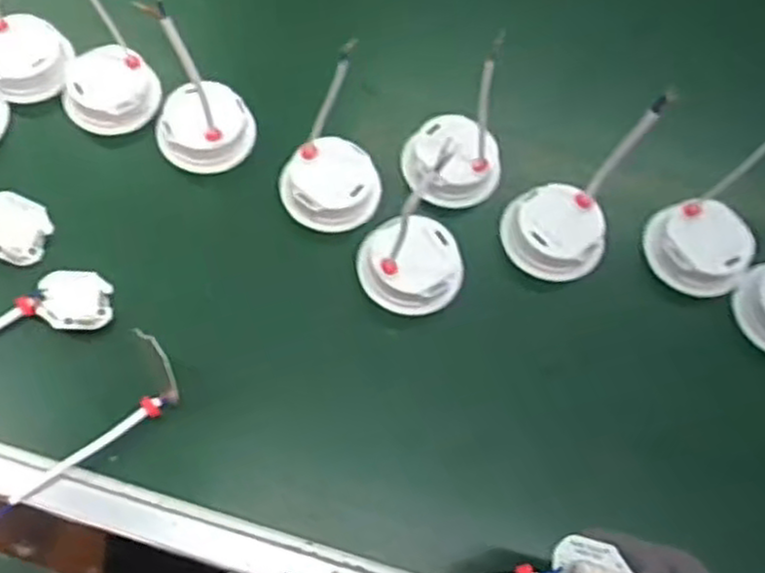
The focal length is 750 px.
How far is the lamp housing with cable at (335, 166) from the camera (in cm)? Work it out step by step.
Edge pixels: (340, 51), (368, 221)
Real size ≈ 11.4 cm
Size in pixels = √((368 − 340)² + (221 − 51)²) = 172 px
Depth = focal length × real size / size in pixels = 750 × 11.4 / 172 = 49.7 cm
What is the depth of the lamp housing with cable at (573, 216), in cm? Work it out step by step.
Edge pixels: (500, 221), (673, 97)
Real size ≈ 14.2 cm
Size in pixels = √((673 − 500)² + (221 − 97)²) = 213 px
Depth = focal length × real size / size in pixels = 750 × 14.2 / 213 = 50.0 cm
